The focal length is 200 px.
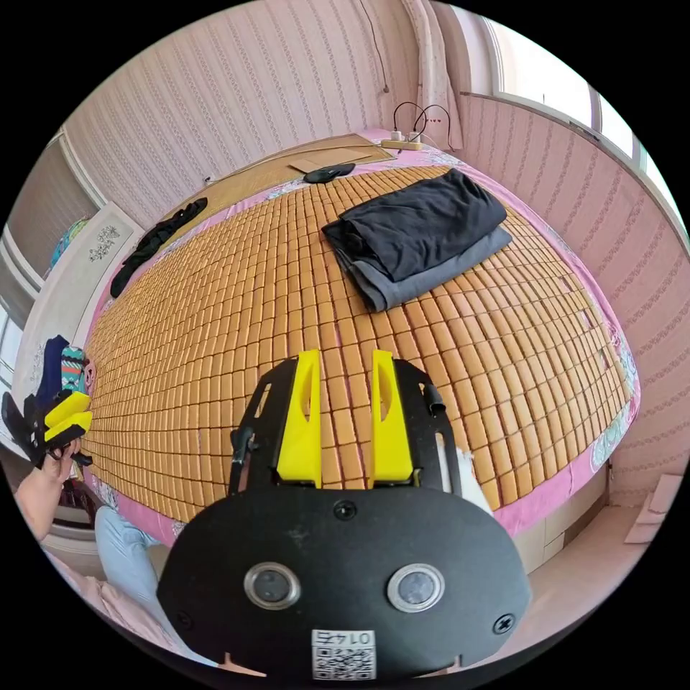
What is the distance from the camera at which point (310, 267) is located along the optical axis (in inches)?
12.47

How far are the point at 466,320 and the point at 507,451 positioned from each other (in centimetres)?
16.4

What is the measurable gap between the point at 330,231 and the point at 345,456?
1.161 feet

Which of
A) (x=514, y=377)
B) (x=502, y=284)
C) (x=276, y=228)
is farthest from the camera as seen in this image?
(x=276, y=228)

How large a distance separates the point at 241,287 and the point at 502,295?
1.424ft

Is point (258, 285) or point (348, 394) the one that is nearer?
point (348, 394)

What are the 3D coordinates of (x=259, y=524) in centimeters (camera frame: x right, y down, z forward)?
(-2.2, 4.5, 3.8)

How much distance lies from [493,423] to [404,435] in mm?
180

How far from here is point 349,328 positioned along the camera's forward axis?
0.833 feet

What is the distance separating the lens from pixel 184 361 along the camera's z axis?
0.958 ft

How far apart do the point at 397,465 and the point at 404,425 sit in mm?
16

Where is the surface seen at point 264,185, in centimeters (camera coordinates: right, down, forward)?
(-31.3, -64.2, 58.4)

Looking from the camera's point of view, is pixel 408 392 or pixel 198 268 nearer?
pixel 408 392

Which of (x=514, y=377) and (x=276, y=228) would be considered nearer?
(x=514, y=377)

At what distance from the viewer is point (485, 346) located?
0.210m

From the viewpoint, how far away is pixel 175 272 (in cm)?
44.6

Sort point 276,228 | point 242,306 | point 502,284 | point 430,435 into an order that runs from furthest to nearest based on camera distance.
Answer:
point 276,228, point 242,306, point 502,284, point 430,435

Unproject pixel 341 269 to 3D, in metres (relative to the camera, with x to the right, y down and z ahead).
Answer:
(-0.005, -0.129, 0.303)

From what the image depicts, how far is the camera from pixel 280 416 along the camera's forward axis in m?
0.075

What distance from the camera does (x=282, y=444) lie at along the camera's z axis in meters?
0.066

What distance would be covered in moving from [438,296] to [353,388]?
0.165 meters

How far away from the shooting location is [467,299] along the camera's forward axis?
0.240m

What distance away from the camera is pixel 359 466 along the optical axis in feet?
0.612
